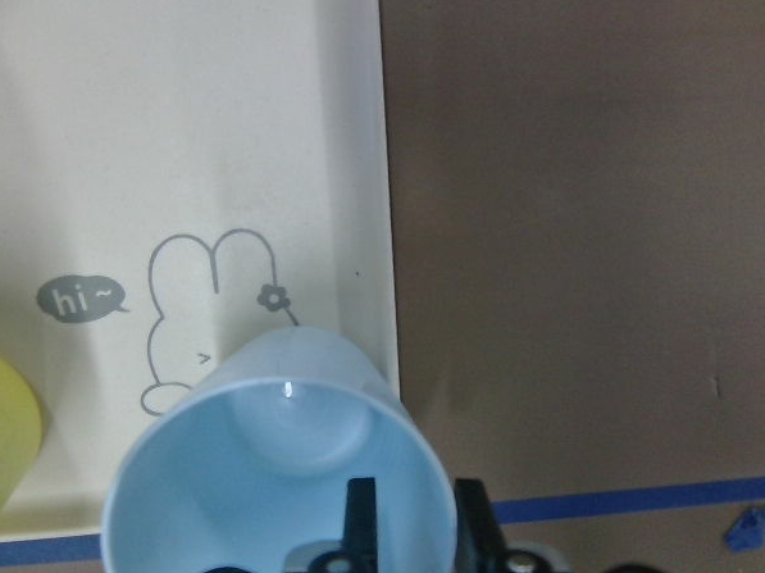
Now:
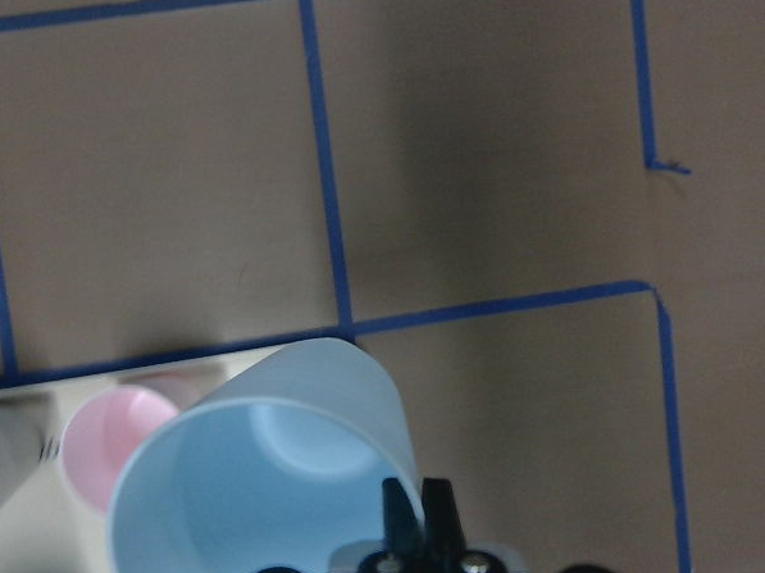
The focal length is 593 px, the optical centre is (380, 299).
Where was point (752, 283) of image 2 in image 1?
out of view
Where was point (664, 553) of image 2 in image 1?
out of view
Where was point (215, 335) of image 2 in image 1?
out of view
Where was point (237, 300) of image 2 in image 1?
out of view
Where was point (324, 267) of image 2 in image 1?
out of view
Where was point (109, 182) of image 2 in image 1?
out of view
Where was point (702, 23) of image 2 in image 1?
out of view
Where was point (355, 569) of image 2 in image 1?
on the gripper
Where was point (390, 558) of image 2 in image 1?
on the gripper
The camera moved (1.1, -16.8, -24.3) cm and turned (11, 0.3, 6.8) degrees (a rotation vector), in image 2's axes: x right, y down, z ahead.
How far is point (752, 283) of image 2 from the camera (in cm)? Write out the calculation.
Match in image 1: out of view, so can't triangulate
Depth ≈ 47.4 cm
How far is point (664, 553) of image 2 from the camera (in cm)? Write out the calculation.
Match in image 1: out of view, so can't triangulate
Depth ≈ 47.0 cm
